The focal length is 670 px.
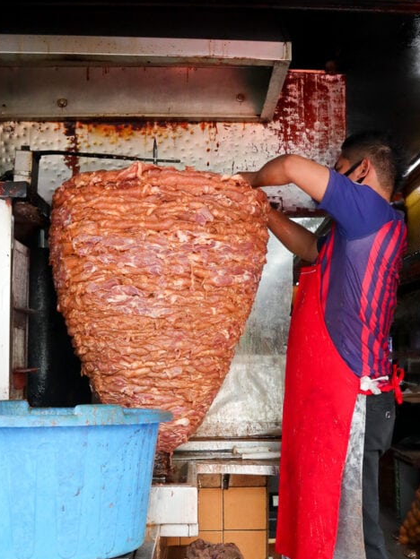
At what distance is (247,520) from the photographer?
276cm

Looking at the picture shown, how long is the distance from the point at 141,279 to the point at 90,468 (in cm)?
57

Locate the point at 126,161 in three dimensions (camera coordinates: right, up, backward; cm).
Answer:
(-35, 49, -284)

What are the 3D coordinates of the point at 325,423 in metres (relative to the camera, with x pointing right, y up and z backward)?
(0.38, -0.48, -2.19)

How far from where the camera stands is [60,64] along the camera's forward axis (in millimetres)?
2628

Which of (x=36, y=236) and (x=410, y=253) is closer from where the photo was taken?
(x=36, y=236)

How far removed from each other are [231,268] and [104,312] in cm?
37

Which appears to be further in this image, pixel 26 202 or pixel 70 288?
pixel 26 202

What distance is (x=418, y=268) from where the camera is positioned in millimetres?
8128

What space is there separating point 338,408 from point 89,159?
4.81 feet

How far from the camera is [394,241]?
2293mm

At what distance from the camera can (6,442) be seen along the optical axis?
1.40m

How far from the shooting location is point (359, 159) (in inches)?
98.1

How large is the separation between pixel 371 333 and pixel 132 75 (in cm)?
149

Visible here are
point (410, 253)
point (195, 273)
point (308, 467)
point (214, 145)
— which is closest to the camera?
point (195, 273)

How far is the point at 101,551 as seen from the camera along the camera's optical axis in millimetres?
1476

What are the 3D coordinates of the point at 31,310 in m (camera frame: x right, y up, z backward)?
(-0.65, -0.11, -2.45)

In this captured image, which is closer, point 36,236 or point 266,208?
point 266,208

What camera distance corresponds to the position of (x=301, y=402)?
2.26 meters

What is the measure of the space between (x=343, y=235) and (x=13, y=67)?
1.57m

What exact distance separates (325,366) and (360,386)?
0.44 ft

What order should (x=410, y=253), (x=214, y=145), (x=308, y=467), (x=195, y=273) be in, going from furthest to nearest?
(x=410, y=253) > (x=214, y=145) > (x=308, y=467) > (x=195, y=273)

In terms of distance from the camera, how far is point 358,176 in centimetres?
248
